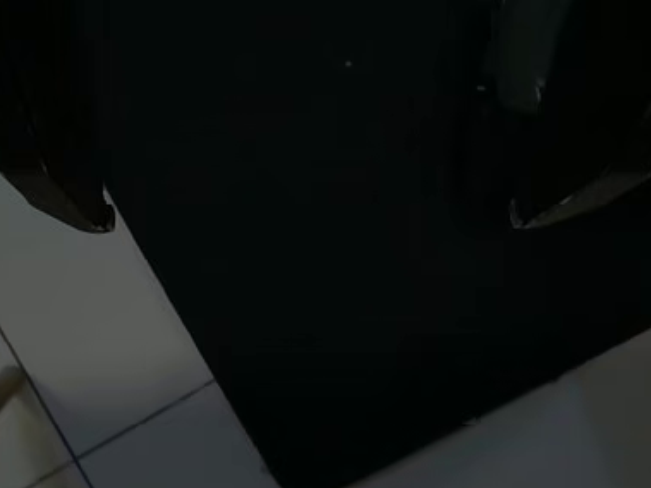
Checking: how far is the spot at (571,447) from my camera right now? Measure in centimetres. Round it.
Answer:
64
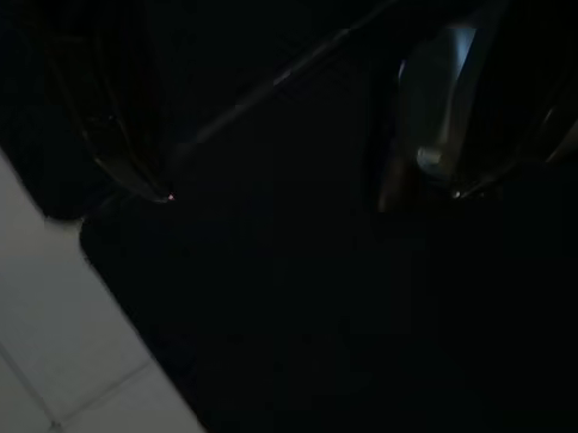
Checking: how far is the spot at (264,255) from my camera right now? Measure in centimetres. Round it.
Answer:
63
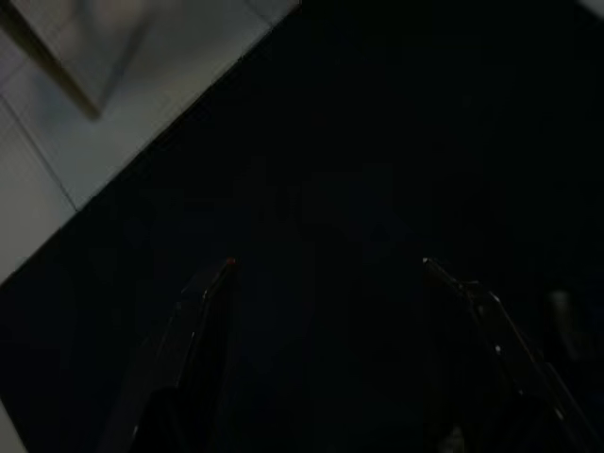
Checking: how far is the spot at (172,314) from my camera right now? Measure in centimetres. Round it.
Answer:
8
